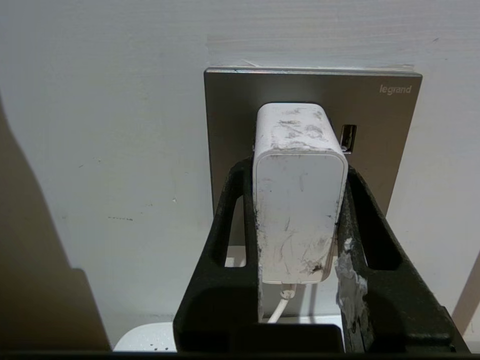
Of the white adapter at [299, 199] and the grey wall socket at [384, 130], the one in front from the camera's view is the white adapter.
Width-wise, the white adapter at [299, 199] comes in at 3.0 centimetres.
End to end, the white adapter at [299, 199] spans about 7.0 centimetres.
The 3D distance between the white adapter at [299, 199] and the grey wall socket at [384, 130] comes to 6.1 centimetres.
